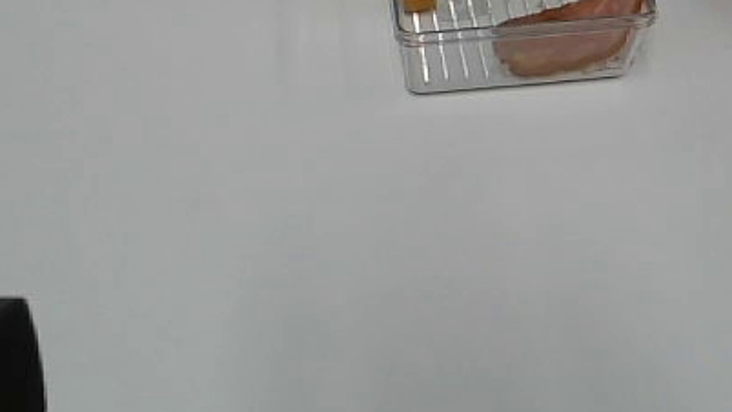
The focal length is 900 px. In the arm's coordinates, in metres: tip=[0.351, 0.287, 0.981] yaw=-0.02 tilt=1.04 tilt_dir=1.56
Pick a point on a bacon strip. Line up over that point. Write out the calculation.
Bacon strip: at (532, 57)
Spot straight below the gripper: below the picture
Offset right in the picture ~ 0.075 m
Offset up in the picture ~ 0.270 m
Picture right, in the arm's axes = (cos(yaw), sin(yaw)) = (cos(-0.02), sin(-0.02)) = (1.000, -0.020)
Picture up, in the arm's axes = (-sin(yaw), cos(yaw)) = (0.020, 1.000)
Move = offset right * picture right + offset up * picture up = 0.075 * (1.000, -0.020) + 0.270 * (0.020, 1.000) = (0.080, 0.269) m
Target = tip + move = (0.351, 0.287) + (0.080, 0.269) = (0.431, 0.556) m
Distance to move = sqrt(0.080**2 + 0.269**2) = 0.281 m
Already lined up (within 0.02 m)? 0.281 >= 0.02, so no
